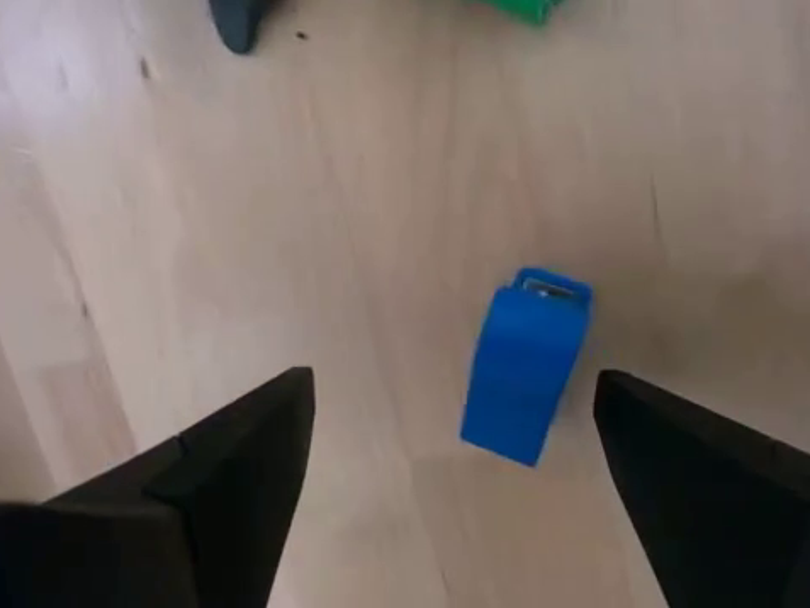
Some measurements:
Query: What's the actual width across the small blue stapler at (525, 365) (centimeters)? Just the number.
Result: 1.9
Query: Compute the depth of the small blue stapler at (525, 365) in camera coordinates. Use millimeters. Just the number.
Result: 105
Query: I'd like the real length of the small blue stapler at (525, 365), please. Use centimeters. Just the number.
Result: 4.0
